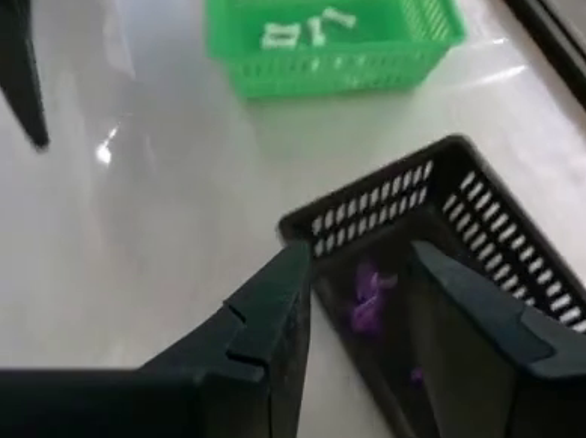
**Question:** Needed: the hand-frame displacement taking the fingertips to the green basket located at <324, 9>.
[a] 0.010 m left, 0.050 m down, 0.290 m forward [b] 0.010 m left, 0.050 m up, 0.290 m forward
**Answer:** [b] 0.010 m left, 0.050 m up, 0.290 m forward

